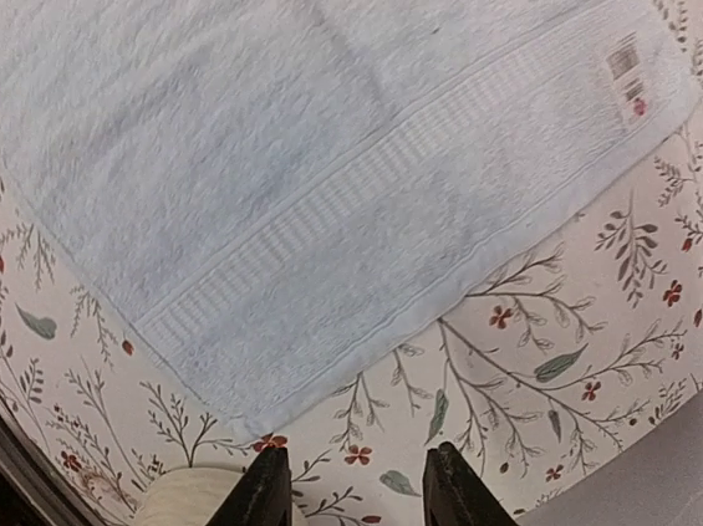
Relative to the gripper's current aim, how far over and up or down is the small label at x=625, y=69 in cm? Leave out the unit. Positive means right and up.
(14.3, 9.6)
Relative to the gripper's current aim, how far over and up or down is the light blue towel at x=281, y=149 in cm? Leave out the unit. Use signs: + is right and up.
(-3.0, 5.0)
What advance is still needed to bring the fingertips level with the small label at x=625, y=69 in cm? Leave out the unit.
13.7
Question for the scene: gripper goes 7 centimeters ahead in its facing direction — is the light blue towel at x=281, y=149 still beyond it? Reply YES or NO.
YES.
